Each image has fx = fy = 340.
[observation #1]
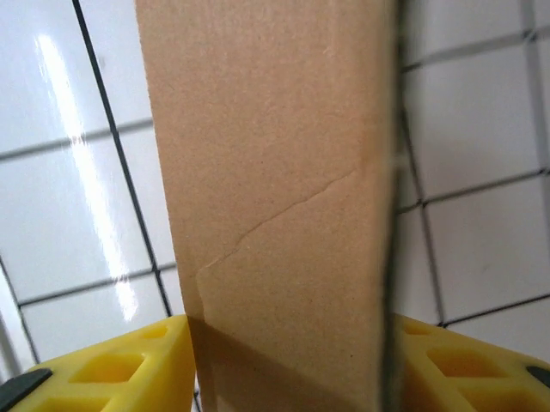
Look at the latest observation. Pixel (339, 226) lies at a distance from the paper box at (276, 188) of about 16 millimetres.
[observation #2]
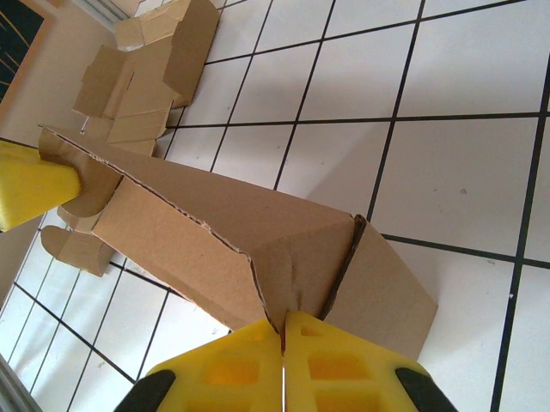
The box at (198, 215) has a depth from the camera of 85 millimetres.
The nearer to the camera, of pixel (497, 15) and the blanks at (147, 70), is pixel (497, 15).
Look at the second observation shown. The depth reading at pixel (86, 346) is 418 millimetres.
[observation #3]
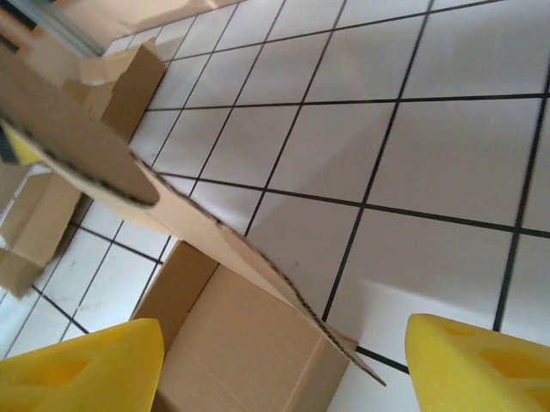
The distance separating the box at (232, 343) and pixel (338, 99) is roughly 240 millimetres.
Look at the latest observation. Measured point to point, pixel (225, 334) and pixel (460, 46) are 307 millimetres apart.
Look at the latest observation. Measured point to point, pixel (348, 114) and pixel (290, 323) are 189 millimetres apart.
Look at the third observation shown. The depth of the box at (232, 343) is 271 millimetres.
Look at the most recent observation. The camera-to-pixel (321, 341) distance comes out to 189 millimetres.
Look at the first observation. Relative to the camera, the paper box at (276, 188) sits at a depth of 72 millimetres.
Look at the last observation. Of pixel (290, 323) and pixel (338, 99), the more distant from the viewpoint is pixel (338, 99).
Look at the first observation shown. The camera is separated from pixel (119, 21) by 219 millimetres.
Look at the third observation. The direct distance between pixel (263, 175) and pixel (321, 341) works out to 183 millimetres.
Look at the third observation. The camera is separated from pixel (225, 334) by 278 millimetres.
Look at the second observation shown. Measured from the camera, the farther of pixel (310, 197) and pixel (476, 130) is pixel (310, 197).
